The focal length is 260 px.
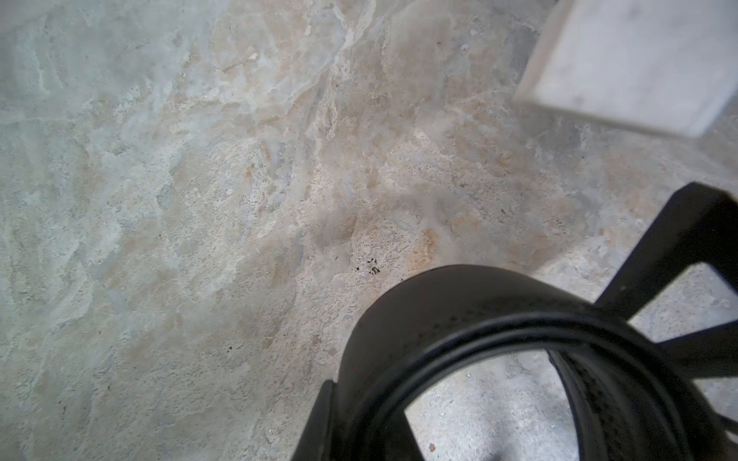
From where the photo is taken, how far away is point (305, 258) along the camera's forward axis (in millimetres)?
187

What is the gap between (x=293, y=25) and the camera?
0.233 meters

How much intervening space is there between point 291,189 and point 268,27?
152 mm

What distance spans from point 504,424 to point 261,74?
303mm

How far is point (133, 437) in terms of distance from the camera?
0.562 ft

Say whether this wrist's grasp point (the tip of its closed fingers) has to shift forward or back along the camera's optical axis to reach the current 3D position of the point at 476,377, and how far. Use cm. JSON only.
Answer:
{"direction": "forward", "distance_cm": 6.6}

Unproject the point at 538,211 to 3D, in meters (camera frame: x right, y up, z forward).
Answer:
(0.125, 0.019, 0.180)

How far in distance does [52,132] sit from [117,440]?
0.253 m

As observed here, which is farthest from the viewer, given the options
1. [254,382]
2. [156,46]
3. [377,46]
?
[156,46]

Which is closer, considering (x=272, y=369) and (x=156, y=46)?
(x=272, y=369)

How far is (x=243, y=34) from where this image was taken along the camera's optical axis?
0.236 metres

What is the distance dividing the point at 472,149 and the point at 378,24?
5.35 inches

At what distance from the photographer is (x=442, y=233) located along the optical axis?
0.182 m

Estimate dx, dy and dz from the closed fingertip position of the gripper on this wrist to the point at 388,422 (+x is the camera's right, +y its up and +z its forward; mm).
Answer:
(7, 9, -32)

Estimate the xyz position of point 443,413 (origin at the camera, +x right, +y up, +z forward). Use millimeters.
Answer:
(52, -99, 159)

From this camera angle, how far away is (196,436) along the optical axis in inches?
6.62

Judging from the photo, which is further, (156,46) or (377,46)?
(156,46)

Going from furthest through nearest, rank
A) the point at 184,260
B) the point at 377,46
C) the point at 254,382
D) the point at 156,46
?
the point at 156,46, the point at 377,46, the point at 184,260, the point at 254,382

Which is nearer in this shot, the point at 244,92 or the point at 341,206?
the point at 341,206

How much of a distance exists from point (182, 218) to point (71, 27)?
24.3cm

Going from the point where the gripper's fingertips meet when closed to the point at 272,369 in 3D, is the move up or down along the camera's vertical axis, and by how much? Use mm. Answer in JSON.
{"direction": "down", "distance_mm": 30}

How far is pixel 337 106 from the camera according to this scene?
21.2 cm

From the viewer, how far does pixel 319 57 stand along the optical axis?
223 mm

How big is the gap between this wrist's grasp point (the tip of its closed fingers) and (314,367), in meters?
0.086

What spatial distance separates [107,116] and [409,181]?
0.273m

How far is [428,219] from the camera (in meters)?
0.186

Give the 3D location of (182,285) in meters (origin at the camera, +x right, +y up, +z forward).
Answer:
(-0.131, -0.031, 0.191)
